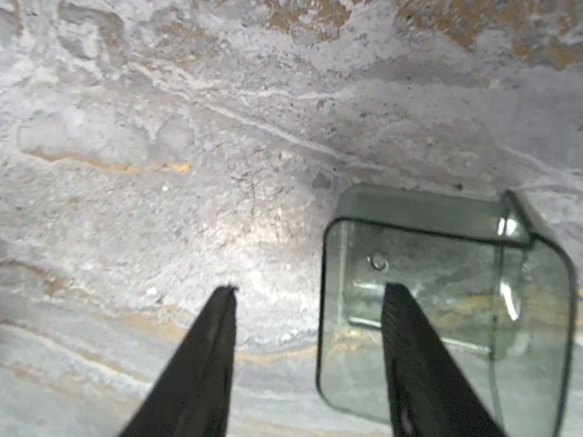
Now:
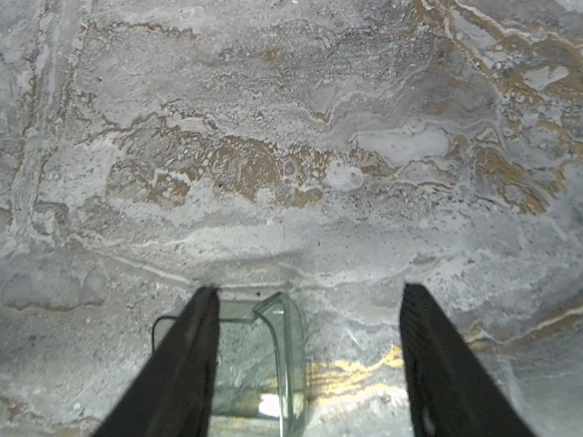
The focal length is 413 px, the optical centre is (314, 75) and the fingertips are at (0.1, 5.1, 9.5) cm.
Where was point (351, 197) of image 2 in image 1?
out of view
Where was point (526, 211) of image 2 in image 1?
out of view
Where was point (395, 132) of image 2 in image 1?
out of view
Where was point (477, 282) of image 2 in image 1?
out of view
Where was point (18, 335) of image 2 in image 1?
[51, 194]
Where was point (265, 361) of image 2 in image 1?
[459, 274]
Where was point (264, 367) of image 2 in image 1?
[456, 282]
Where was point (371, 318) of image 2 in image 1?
out of view
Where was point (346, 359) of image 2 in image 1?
out of view
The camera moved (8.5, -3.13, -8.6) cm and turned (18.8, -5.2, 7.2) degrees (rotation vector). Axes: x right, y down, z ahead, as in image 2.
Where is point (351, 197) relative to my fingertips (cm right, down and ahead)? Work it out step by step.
Match in image 1: out of view, so can't triangulate
Depth ≈ 18.4 cm
Right of the camera ≈ 1.6 cm
Down from the camera ≈ 5.0 cm
From the fingertips = (right, down, depth) - fingertips = (1.6, 5.0, 18.4) - (0.1, 5.1, 9.5) = (1.5, -0.1, 8.9) cm
Would closing now pinch that exact spot? no
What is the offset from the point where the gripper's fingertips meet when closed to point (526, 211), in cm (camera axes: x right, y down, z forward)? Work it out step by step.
Match in image 1: out of view, so can't triangulate
Depth ≈ 16.3 cm
Right of the camera ≈ 8.4 cm
Down from the camera ≈ 5.0 cm
From the fingertips = (right, down, depth) - fingertips = (8.4, 5.0, 16.3) - (0.1, 5.1, 9.5) = (8.3, -0.1, 6.8) cm
Would closing now pinch that exact spot? no
